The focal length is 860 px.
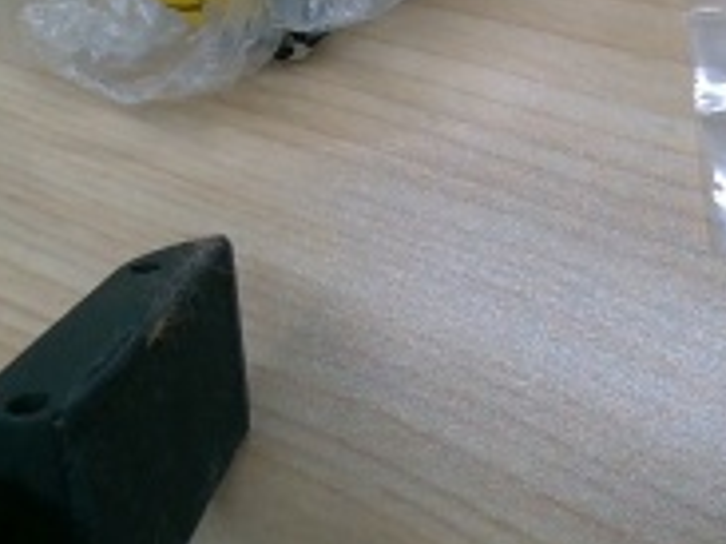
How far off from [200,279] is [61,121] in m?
0.06

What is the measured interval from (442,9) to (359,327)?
5.3cm

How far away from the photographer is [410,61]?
0.13 meters

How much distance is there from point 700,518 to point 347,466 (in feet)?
0.14

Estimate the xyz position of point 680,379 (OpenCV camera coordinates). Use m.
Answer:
(0.039, 0.013, 0.101)

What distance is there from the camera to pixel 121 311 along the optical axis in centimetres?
7.7

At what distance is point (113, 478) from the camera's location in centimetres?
6.9

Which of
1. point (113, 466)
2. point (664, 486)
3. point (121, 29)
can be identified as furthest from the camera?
point (121, 29)

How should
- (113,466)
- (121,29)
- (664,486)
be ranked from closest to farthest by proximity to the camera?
(113,466), (664,486), (121,29)

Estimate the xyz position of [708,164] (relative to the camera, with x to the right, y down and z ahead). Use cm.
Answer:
(4.8, -1.5, 11.3)

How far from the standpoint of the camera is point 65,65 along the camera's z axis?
0.410 ft

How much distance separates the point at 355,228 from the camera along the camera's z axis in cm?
11.6

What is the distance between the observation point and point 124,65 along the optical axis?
12.4 centimetres

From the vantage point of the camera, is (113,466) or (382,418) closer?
(113,466)

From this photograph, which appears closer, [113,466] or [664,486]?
[113,466]

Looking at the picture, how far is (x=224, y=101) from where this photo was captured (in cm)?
12.8

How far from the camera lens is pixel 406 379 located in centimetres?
10.6

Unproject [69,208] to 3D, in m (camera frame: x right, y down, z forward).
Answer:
(-0.039, -0.009, 0.123)

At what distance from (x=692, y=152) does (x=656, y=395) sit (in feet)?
0.12

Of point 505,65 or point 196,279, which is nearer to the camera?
point 196,279

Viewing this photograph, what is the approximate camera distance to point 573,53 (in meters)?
0.12

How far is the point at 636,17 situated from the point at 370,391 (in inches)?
2.74

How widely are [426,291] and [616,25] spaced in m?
0.05
